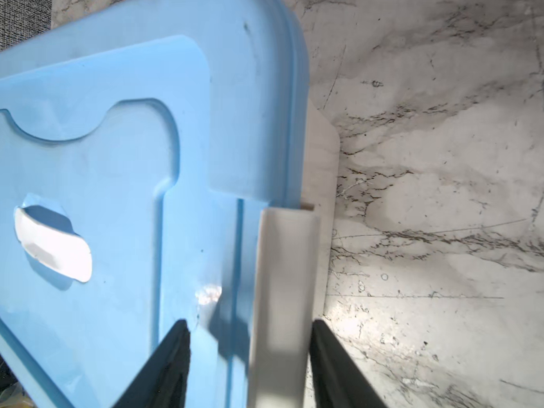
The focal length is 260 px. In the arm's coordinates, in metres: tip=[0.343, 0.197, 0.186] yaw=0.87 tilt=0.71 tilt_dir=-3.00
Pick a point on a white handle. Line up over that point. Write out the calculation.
White handle: pixel (60, 250)
Spot straight below the gripper: (246, 336)
Offset right in the picture ≈ -0.132 m
Offset up in the picture ≈ 0.012 m
Picture right, in the arm's axes = (cos(yaw), sin(yaw)) = (cos(0.87), sin(0.87)) = (0.645, 0.764)
Picture up, in the arm's axes = (-sin(yaw), cos(yaw)) = (-0.764, 0.645)
Move = offset right × picture right + offset up × picture up = -0.132 × (0.645, 0.764) + 0.012 × (-0.764, 0.645) = (-0.094, -0.093) m
Target = tip + move = (0.343, 0.197) + (-0.094, -0.093) = (0.249, 0.104) m
Distance to move = √((-0.094)² + (-0.093)²) = 0.132 m
Lined up already (within 0.02 m)? 0.132 ≥ 0.02, so no
